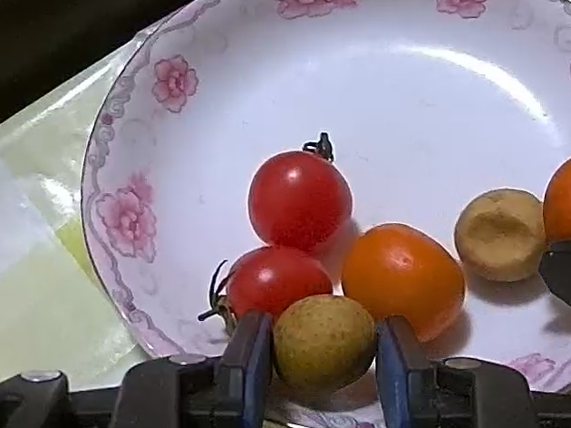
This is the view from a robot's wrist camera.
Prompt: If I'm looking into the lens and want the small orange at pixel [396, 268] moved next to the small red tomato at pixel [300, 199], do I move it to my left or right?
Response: right

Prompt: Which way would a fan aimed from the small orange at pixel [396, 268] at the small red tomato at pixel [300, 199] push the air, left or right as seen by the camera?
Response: left

